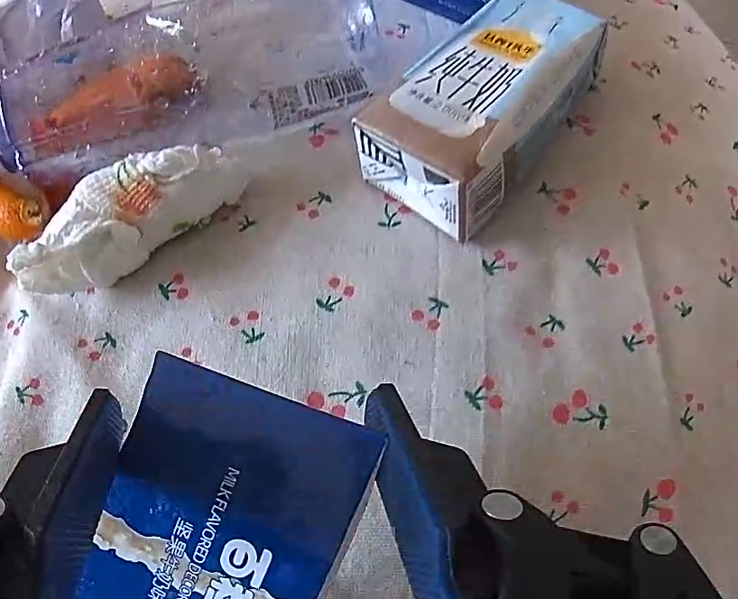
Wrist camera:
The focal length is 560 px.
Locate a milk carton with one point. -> (491, 100)
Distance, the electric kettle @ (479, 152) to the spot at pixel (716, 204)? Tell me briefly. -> I don't see any electric kettle in this image.
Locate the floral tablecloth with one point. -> (608, 353)
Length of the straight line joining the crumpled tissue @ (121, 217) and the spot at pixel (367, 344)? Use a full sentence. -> A straight line from the crumpled tissue @ (121, 217) to the spot at pixel (367, 344) would be 96 millimetres long.
